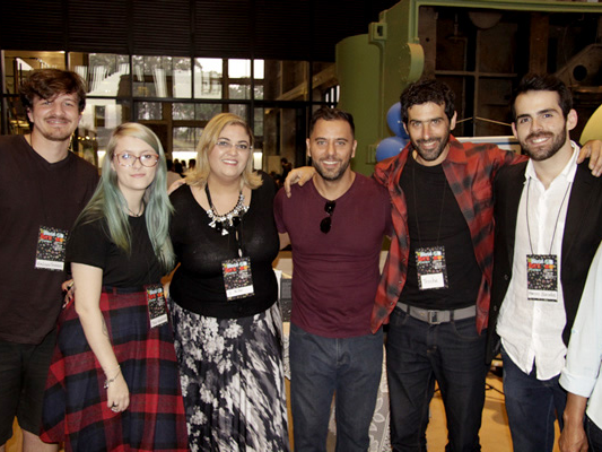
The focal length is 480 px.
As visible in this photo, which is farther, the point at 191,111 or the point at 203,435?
the point at 191,111

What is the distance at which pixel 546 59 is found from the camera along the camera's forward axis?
238 inches

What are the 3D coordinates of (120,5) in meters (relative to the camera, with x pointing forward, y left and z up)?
(7.67, 2.91, 3.56)

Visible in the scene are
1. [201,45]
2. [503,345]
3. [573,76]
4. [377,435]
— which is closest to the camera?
[503,345]

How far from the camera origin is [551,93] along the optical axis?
179cm

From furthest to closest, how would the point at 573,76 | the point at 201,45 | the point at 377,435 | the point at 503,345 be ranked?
the point at 201,45
the point at 573,76
the point at 377,435
the point at 503,345

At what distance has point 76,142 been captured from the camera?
768 cm

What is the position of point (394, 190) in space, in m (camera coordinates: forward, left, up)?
(2.12, -0.41, 0.16)

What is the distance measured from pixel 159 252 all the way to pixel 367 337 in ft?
3.10

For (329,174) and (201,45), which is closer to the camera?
(329,174)

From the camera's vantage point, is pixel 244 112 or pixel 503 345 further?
pixel 244 112

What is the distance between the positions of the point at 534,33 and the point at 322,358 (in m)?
5.64

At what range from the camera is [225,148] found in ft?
6.83

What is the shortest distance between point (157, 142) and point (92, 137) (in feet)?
21.6

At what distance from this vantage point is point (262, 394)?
6.75ft

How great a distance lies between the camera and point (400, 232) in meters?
2.07

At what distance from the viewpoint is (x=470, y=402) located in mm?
2057

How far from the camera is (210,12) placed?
798 centimetres

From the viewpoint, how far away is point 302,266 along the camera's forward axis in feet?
6.98

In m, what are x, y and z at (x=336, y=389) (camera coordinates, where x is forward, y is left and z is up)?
(2.15, -0.16, -0.73)

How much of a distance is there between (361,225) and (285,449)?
102 cm

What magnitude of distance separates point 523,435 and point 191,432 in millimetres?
1360

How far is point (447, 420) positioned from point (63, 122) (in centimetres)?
211
